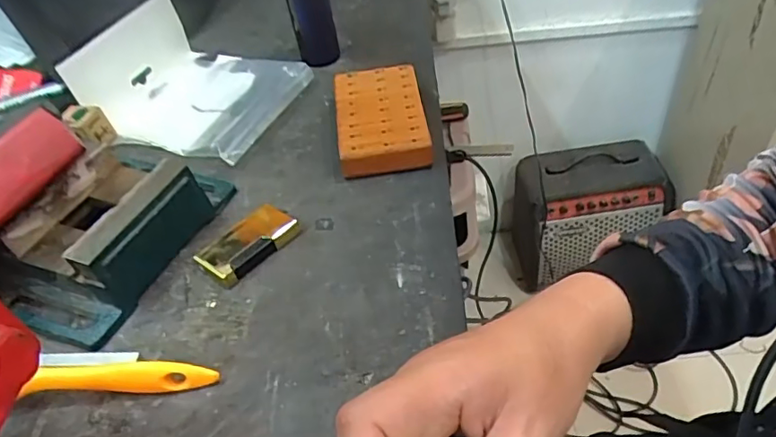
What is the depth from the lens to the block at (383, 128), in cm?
47.1
